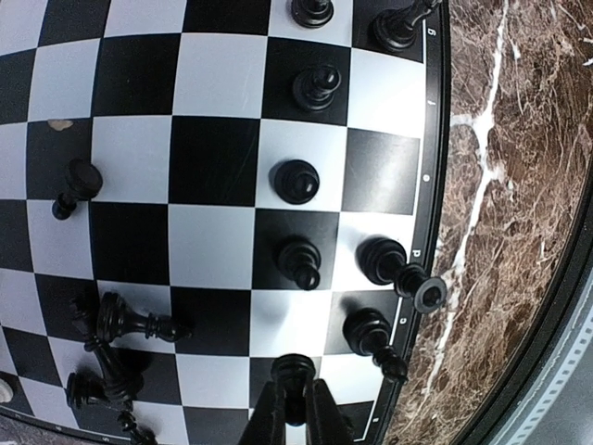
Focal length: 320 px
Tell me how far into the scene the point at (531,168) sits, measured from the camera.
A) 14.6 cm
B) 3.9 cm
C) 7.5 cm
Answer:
A)
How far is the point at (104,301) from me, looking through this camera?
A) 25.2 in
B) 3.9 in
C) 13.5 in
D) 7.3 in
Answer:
B)
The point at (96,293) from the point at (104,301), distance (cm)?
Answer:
1.7 cm
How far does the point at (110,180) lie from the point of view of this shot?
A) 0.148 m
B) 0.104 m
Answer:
B)
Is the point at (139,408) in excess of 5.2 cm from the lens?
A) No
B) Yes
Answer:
B)
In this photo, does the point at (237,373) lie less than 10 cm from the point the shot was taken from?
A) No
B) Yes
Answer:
A)
